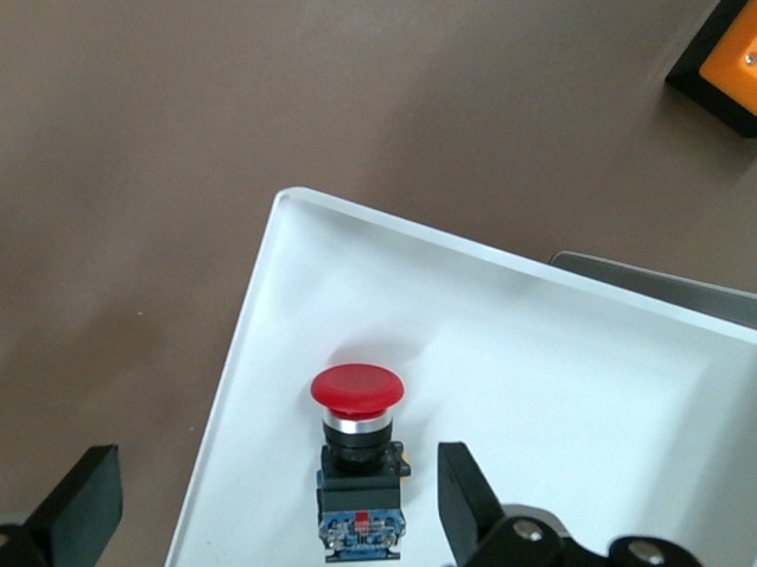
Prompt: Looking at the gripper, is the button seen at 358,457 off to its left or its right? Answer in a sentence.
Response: The button seen at 358,457 lies to the gripper's right.

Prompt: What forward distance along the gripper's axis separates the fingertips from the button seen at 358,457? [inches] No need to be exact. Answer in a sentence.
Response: Ignoring sideways offset, the button seen at 358,457 is ahead of the fingertips along the gripper's pointing direction by 2 inches.

